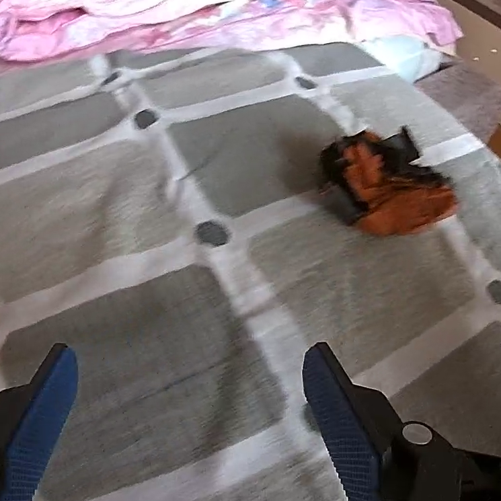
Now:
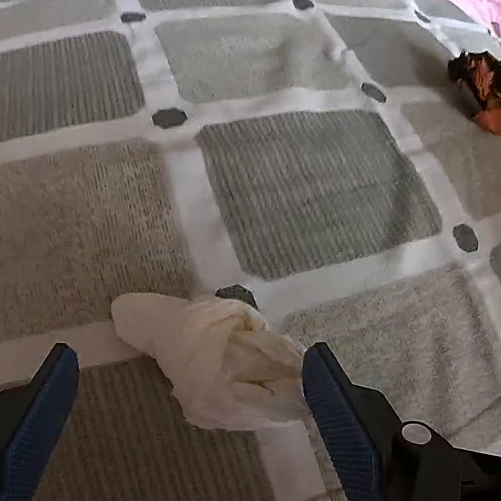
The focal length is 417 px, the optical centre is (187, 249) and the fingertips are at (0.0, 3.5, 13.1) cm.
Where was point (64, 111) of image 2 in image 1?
out of view
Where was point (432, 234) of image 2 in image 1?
[268, 425]
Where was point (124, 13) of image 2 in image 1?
out of view
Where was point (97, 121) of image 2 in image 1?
out of view
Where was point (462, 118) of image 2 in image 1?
[339, 229]
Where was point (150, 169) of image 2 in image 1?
out of view
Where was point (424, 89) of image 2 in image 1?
[288, 201]
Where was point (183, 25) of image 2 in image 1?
[8, 190]
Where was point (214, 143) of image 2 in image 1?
[15, 356]
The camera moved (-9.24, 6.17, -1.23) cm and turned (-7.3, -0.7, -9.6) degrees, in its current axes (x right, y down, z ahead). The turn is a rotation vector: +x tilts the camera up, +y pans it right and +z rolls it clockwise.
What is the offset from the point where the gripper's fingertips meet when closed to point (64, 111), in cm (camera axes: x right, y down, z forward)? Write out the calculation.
In image 1: out of view, so can't triangulate
Depth by eye ≈ 19.8 cm
Right of the camera ≈ -6.3 cm
Down from the camera ≈ -7.1 cm
Offset = (right, down, depth) - fingertips = (-6.3, -7.1, 19.8) - (0.0, 3.5, 13.1) = (-6.3, -10.6, 6.7) cm
Between the fingers? no
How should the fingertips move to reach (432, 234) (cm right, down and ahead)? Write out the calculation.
In image 1: (268, 425)
Lens distortion: too large to triangulate
Depth by eye ≈ 17.4 cm
Right of the camera ≈ 11.7 cm
Down from the camera ≈ -0.7 cm
Offset = (right, down, depth) - fingertips = (11.7, -0.7, 17.4) - (0.0, 3.5, 13.1) = (11.7, -4.2, 4.3) cm
Between the fingers? no
